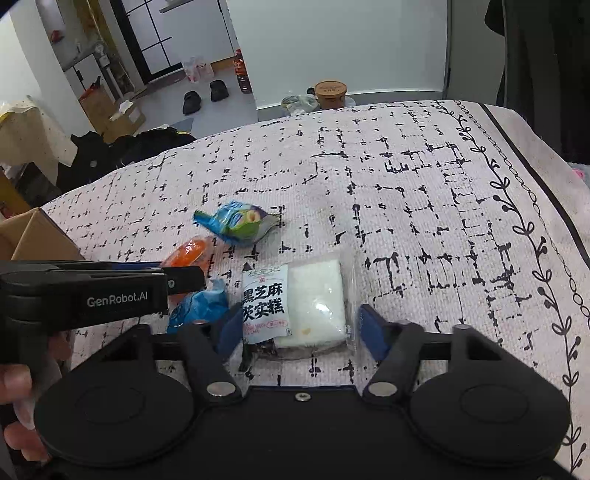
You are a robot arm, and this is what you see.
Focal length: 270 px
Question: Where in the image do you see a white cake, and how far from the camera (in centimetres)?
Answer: (302, 302), 14.4 centimeters

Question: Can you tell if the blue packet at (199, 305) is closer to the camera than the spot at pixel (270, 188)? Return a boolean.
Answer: true

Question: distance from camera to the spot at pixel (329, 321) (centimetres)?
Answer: 14.1 centimeters

